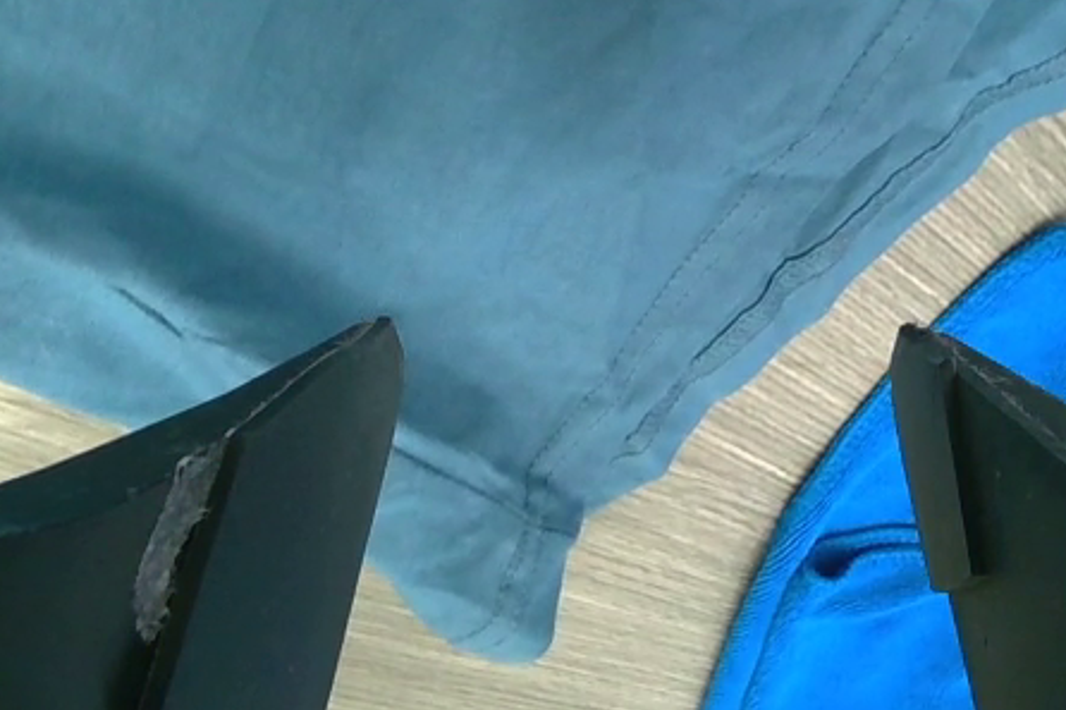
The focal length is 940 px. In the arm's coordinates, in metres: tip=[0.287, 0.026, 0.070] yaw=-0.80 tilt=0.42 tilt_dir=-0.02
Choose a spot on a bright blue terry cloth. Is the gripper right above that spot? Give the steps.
Bright blue terry cloth: pixel (840, 699)
Spot straight below the gripper: (571, 178)
Gap right in the image: about 0.082 m
Gap up in the image: about -0.214 m
Image right, in the arm's axes = (cos(yaw), sin(yaw)) = (cos(-0.80), sin(-0.80)) = (0.697, -0.717)
Image up, in the arm's axes = (-sin(yaw), cos(yaw)) = (0.717, 0.697)
Move = gap right * image right + gap up * image up = 0.082 * (0.697, -0.717) + (-0.214) * (0.717, 0.697) = (-0.096, -0.208) m
Goal = tip + move = (0.287, 0.026) + (-0.096, -0.208) = (0.191, -0.182) m
Length of the move = sqrt((-0.096)^2 + (-0.208)^2) = 0.229 m
Lined up (within 0.02 m)? 0.229 >= 0.02, so no
